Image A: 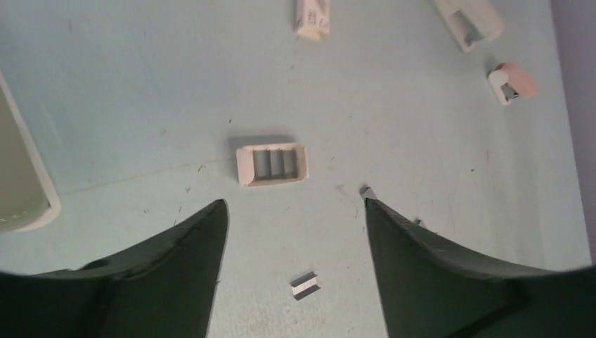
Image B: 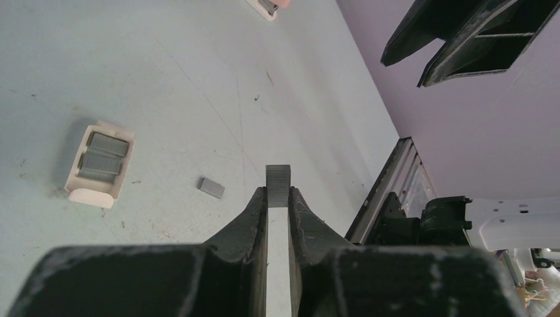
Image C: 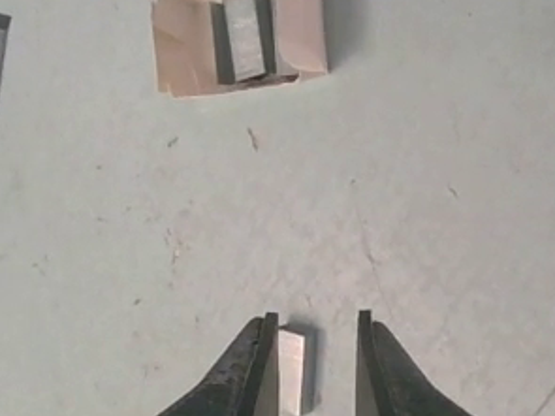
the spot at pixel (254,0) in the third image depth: 247 millimeters
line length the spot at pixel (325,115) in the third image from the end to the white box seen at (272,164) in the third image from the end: 79 millimeters
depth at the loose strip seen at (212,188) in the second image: 296 millimeters
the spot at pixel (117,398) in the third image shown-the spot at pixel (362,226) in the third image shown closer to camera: The spot at pixel (362,226) in the third image shown
